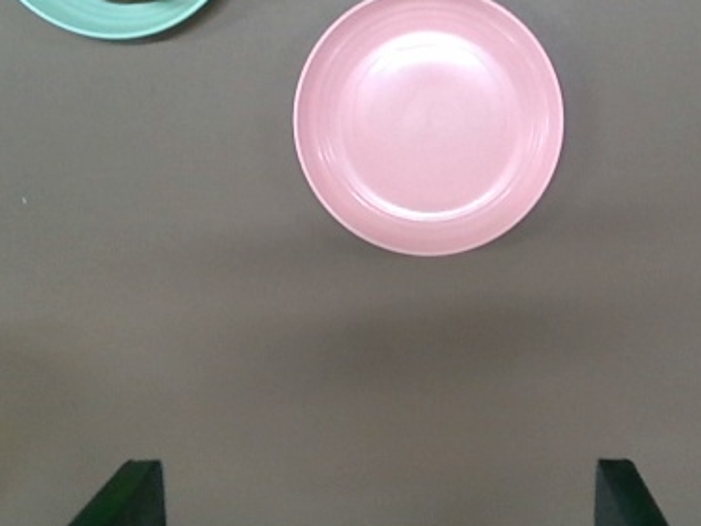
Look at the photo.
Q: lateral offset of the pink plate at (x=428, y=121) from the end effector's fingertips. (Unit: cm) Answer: Just about 1.0 cm right.
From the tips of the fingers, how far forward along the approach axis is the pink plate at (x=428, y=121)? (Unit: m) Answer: Close to 0.398 m.
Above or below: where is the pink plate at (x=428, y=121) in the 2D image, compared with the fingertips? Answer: In the 2D image, the pink plate at (x=428, y=121) is above the fingertips.
